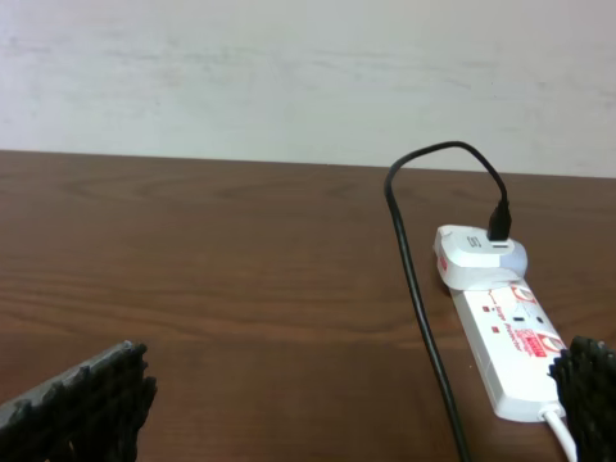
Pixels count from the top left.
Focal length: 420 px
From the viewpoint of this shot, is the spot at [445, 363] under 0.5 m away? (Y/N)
Y.
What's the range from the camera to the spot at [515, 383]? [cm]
25.8 cm.
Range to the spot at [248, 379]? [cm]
29.3 cm.
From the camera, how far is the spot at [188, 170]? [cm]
59.9 cm.
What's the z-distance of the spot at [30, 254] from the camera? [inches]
16.9 in.
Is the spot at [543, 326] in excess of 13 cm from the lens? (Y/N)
Y.
